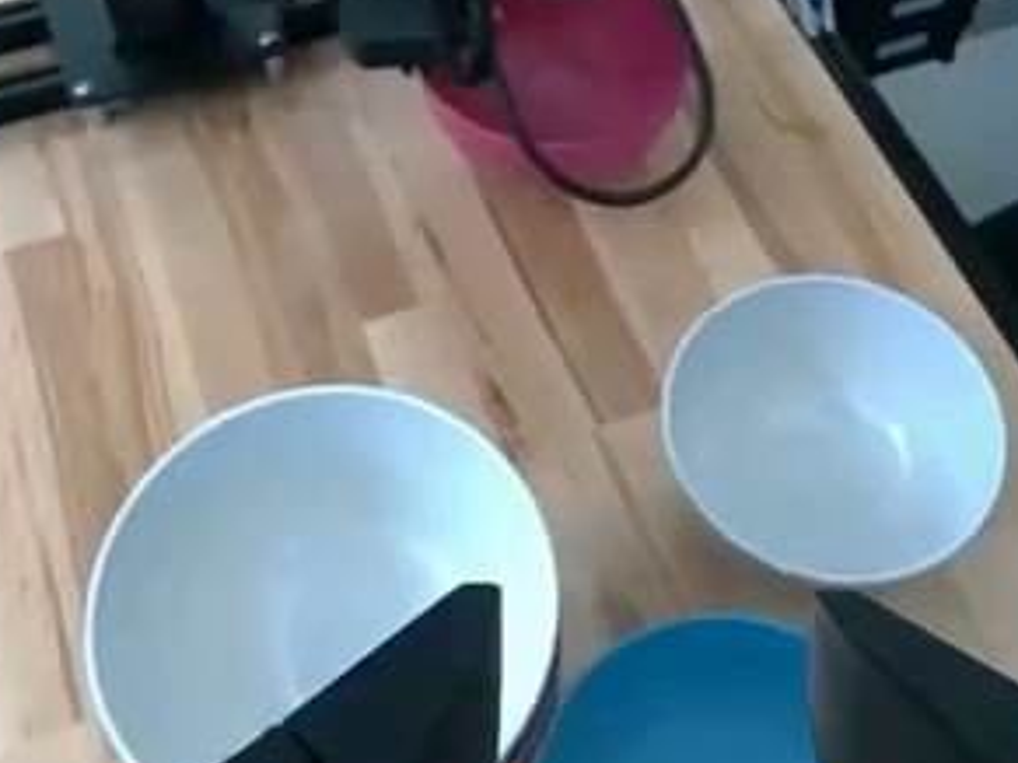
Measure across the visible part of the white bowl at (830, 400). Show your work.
Physical size ~ 14.9 cm
Edges: (666, 432), (1002, 432)
Apparent size = 1002 - 666 = 336 px
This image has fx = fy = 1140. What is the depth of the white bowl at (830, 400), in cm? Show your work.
Depth = focal length * physical size / apparent size = 1140 * 14.9 / 336 = 50.6 cm
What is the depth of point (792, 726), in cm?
48.8
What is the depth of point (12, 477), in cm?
56.0
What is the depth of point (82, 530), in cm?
54.9
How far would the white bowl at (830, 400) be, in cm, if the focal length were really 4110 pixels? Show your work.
Depth = focal length * physical size / apparent size = 4110 * 14.9 / 336 = 182.3 cm
